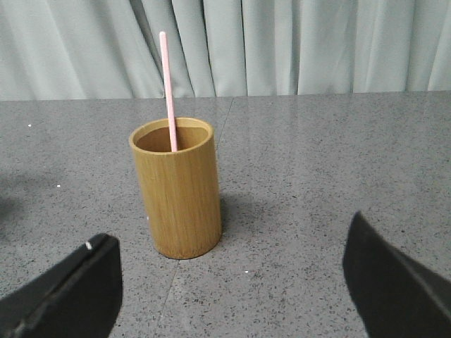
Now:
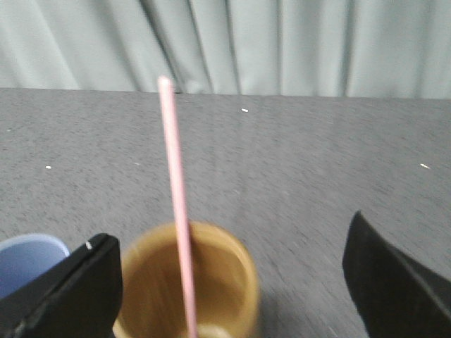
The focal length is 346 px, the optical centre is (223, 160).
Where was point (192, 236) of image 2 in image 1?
[177, 127]
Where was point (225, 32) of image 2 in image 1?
[202, 46]
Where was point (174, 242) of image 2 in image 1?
[166, 131]
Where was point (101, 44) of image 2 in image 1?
[106, 60]
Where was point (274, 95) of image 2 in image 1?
[242, 96]
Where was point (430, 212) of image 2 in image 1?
[350, 153]
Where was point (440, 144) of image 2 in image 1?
[363, 118]
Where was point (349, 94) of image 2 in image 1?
[299, 92]
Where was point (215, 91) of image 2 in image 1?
[197, 95]
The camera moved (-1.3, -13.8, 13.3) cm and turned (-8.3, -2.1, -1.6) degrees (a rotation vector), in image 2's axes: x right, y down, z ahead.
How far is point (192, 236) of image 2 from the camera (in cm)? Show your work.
Same point in image 1: (177, 127)
Lens distortion: small
Without the rotation = (177, 127) rotated by (8.3, 2.1, 1.6) degrees = (191, 74)
Disparity in y = 74 - 236 = -162 px
Pixels from centre = 74 - 160 = -86 px
Depth = (focal length * move down - pixels from centre * move ahead) / disparity = (346 * (-13.8) - (-86) * 13.3) / (-162) = (-4774.8 - (-1143.8)) / (-162) = -3631 / (-162) = 22.4 cm
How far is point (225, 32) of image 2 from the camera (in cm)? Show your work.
Same point in image 1: (202, 46)
Lens distortion: small
Without the rotation = (202, 46) rotated by (8.3, 2.1, 1.6) degrees = (218, -13)
Disparity in y = -13 - 32 = -45 px
Pixels from centre = -13 - 160 = -173 px
Depth = (focal length * move down - pixels from centre * move ahead) / disparity = (346 * (-13.8) - (-173) * 13.3) / (-45) = (-4774.8 - (-2300.9)) / (-45) = -2473.9 / (-45) = 55.0 cm
